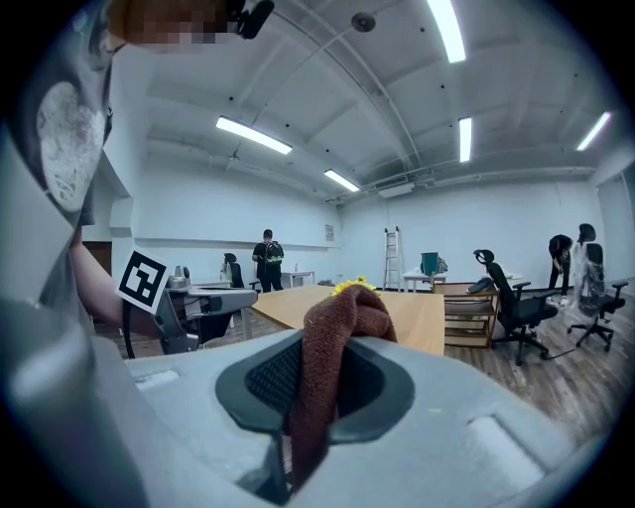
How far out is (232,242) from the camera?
2.894 metres

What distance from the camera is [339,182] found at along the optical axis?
3.303 meters

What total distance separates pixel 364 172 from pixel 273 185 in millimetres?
2572

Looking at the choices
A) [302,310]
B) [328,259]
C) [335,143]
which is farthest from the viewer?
[328,259]

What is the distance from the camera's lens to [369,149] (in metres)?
3.001

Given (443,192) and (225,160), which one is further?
(443,192)

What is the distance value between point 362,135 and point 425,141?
5.164ft

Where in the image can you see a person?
[268, 260]

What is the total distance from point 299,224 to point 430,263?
330.7 centimetres

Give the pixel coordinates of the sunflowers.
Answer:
[341, 288]

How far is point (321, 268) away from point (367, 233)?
6.213 ft

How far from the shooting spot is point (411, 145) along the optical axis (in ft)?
9.026

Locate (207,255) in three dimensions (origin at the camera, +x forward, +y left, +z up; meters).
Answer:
(2.528, 2.160, -0.059)

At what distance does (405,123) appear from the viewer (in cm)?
221.4

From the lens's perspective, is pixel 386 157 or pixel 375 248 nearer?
pixel 386 157

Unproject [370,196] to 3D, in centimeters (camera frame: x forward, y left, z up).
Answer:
(477.4, -174.9, 188.6)

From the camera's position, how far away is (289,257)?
3.886 meters

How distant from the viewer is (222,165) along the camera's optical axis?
2612mm

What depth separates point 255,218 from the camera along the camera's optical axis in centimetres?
324.2

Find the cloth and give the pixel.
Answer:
[332, 347]
